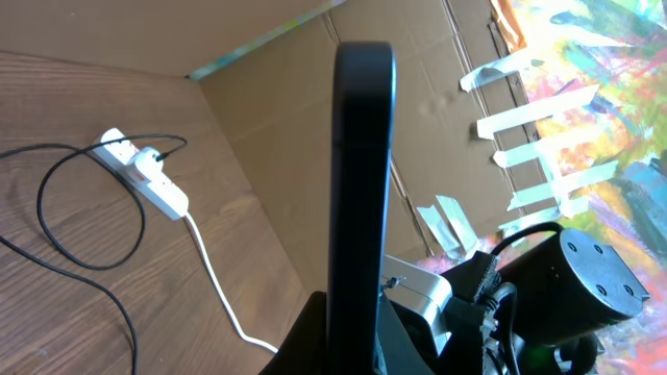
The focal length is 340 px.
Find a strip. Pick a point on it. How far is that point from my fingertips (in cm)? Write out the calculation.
Where the fingertips would meet: pixel (331, 307), depth ≈ 9.5 cm
Strip: pixel (577, 98), depth ≈ 94.8 cm
Forward = object depth - fingertip depth = 94.8 - 9.5 = 85.3 cm
Right of the fingertips ≈ 68.9 cm
Down from the fingertips ≈ -28.7 cm
Distance = √(forward² + right² + down²) = √(85.3² + 68.9² + (-28.7)²) = 113.3 cm
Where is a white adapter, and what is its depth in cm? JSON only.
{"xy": [132, 161], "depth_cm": 58.8}
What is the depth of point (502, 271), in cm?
22.9
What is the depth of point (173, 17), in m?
0.642
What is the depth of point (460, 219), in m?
1.059
